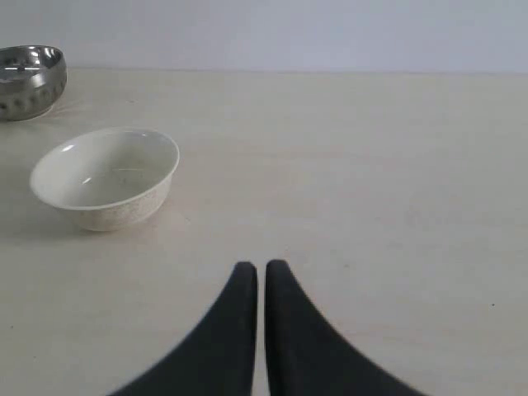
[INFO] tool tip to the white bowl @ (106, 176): 14.0 inches
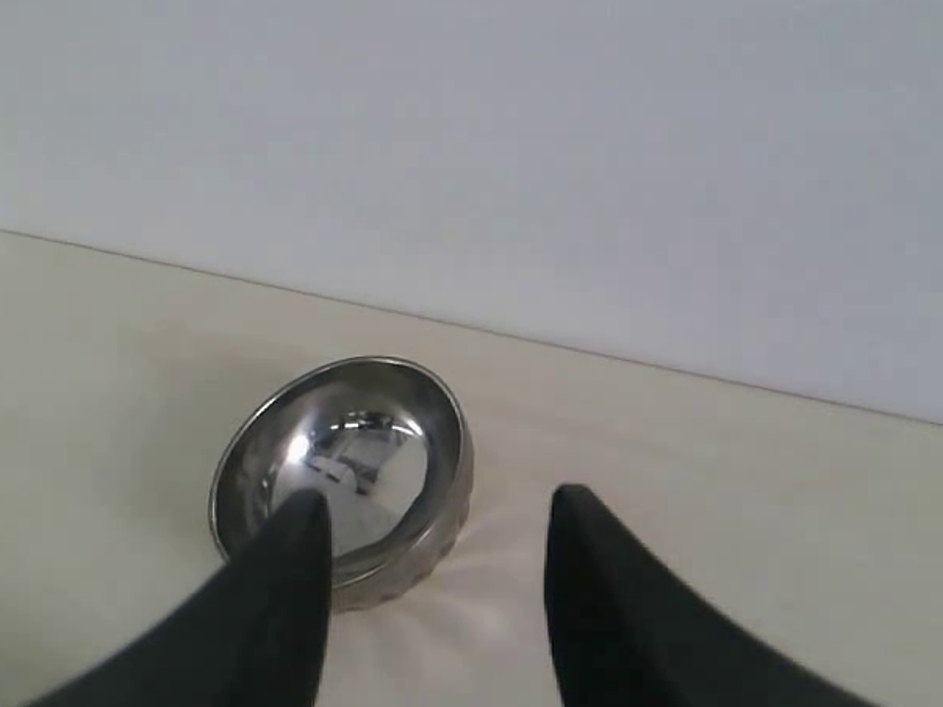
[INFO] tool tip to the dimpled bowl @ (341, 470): 11.8 inches
